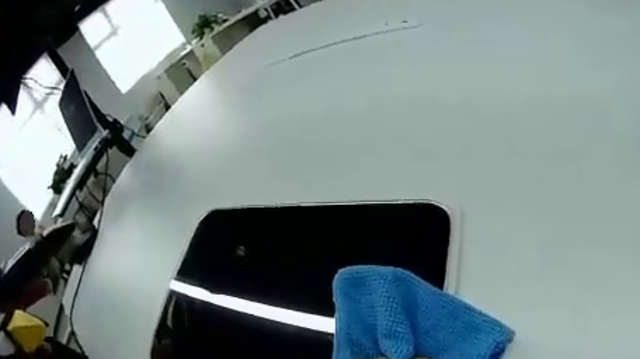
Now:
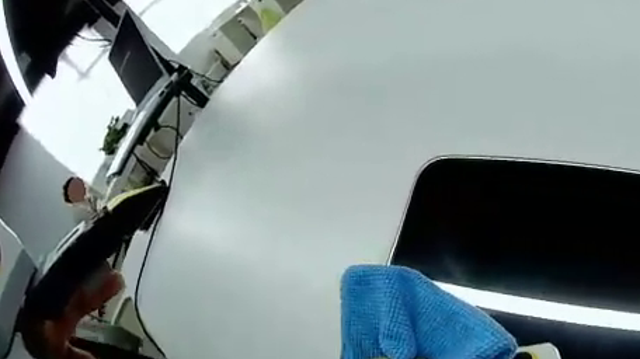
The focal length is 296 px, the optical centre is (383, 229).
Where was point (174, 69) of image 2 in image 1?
[109, 124]
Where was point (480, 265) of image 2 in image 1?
[207, 270]
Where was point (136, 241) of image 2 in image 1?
[73, 273]
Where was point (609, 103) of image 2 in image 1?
[334, 143]
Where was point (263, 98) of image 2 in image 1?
[158, 159]
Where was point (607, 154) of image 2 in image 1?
[304, 188]
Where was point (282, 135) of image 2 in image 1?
[158, 191]
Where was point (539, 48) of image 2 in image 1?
[313, 107]
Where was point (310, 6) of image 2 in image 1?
[218, 67]
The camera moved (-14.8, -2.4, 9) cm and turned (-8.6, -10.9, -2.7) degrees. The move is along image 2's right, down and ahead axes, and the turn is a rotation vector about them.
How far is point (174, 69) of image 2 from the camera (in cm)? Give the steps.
In image 1: (109, 124)
Lens distortion: too large to triangulate
Depth ≈ 59.6 cm
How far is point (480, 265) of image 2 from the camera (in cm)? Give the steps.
In image 1: (207, 270)
Lens distortion: too large to triangulate
Depth ≈ 14.1 cm
